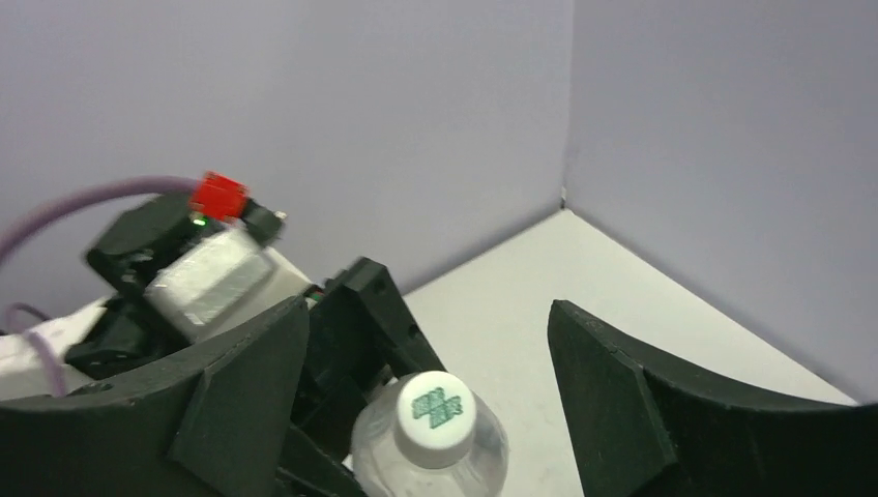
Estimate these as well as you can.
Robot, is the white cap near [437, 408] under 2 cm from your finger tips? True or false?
False

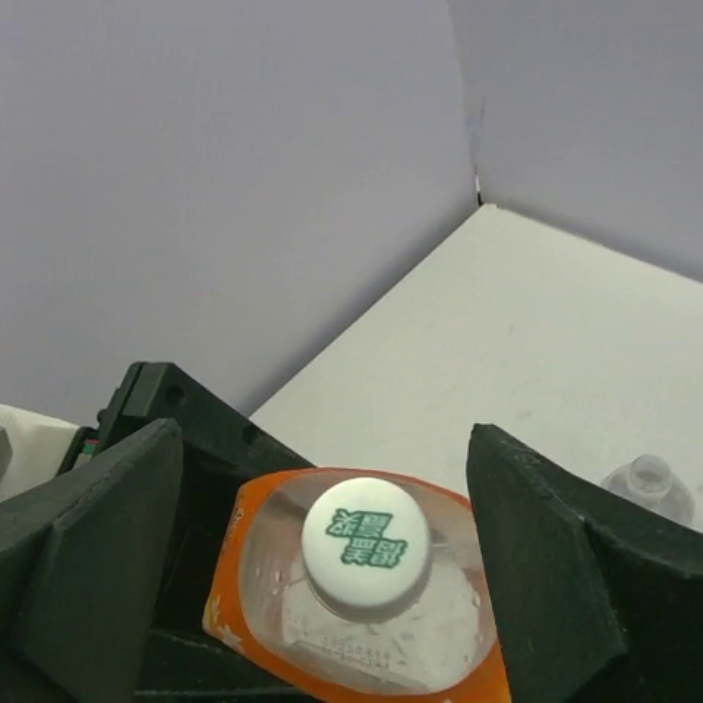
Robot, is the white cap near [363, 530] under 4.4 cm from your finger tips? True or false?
True

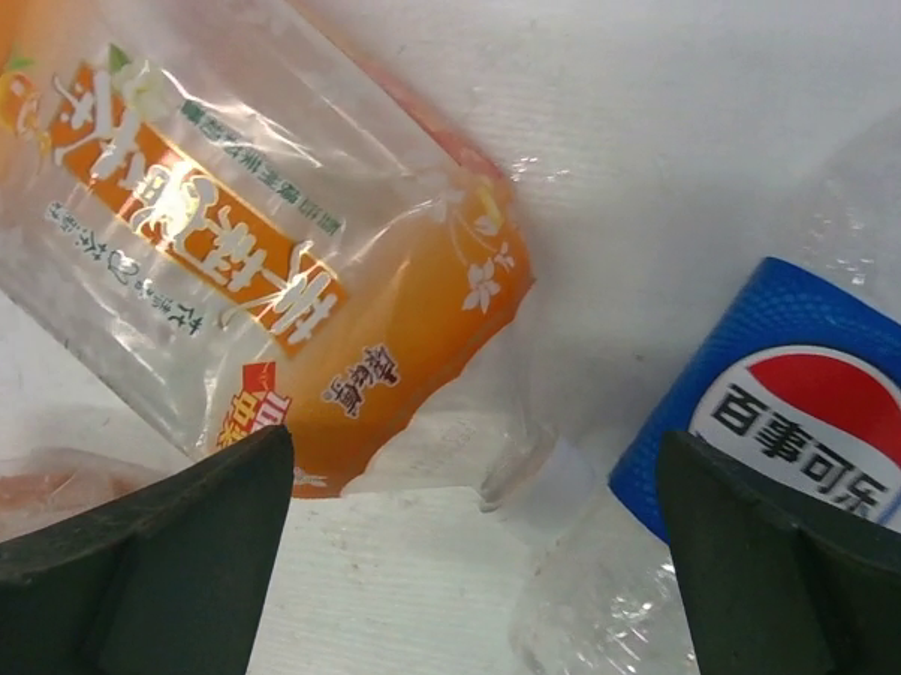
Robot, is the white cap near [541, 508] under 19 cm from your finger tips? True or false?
True

